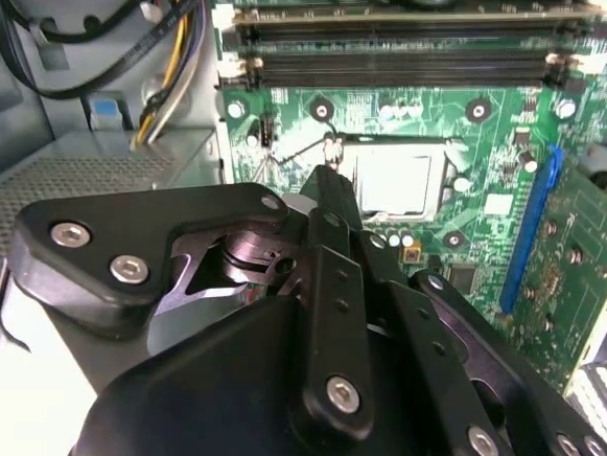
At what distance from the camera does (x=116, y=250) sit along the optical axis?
73 mm

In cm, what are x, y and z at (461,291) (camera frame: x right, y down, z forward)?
(9.7, 3.9, 25.6)

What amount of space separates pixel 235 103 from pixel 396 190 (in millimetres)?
95

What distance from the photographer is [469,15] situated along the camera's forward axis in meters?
0.145

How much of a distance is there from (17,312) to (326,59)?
0.528 ft

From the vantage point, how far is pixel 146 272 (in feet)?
0.235

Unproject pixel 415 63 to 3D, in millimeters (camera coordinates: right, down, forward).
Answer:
(50, -74, 185)

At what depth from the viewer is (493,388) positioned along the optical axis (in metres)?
0.099

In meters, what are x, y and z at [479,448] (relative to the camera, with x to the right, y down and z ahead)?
(0.027, 0.034, 0.065)

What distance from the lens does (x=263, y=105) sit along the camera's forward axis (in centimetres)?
20.7

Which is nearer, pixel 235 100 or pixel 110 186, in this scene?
pixel 110 186

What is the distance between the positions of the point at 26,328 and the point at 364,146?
0.556ft

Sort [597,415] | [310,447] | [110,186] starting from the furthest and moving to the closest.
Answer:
[597,415]
[110,186]
[310,447]

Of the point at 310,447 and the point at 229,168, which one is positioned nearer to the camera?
the point at 310,447

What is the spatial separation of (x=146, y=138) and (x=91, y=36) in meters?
0.058

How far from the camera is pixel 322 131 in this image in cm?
21.2

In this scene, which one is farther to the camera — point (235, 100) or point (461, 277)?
point (461, 277)

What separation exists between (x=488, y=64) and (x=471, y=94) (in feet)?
0.053

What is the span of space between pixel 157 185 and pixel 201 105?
6.9 centimetres

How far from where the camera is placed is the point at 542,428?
0.083 m

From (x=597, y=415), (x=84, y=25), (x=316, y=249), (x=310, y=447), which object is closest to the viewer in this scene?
(x=310, y=447)

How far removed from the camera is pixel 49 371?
0.069 m

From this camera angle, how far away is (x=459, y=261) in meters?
0.247
